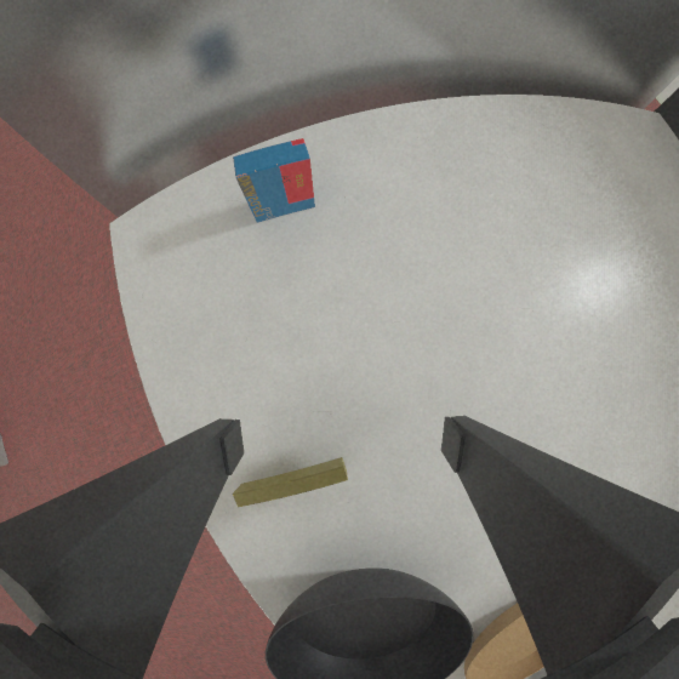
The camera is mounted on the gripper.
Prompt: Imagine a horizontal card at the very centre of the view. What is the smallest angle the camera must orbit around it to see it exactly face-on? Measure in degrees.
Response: about 7°

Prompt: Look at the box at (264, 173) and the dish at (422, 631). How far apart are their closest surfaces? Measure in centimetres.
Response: about 22.3 centimeters

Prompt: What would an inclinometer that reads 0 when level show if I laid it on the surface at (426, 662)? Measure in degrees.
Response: about 75°

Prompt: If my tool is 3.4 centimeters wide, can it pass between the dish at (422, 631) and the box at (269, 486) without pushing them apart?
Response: yep

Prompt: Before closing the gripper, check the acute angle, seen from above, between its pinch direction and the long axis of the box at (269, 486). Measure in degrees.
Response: about 17°

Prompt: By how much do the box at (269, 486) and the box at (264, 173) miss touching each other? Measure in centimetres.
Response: about 15.5 centimeters

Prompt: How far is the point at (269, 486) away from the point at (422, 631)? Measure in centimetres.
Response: about 17.3 centimeters

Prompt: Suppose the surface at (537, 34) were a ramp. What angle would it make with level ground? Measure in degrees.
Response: about 90°

